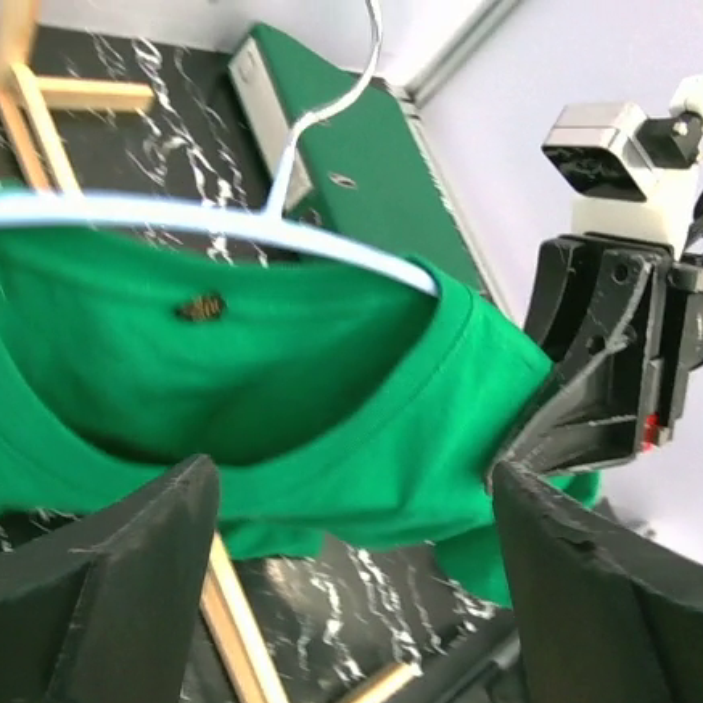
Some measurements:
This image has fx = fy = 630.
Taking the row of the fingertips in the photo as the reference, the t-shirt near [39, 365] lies above it.
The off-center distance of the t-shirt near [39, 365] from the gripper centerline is 116 millimeters left.
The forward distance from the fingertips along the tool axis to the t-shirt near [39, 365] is 70 millimeters.
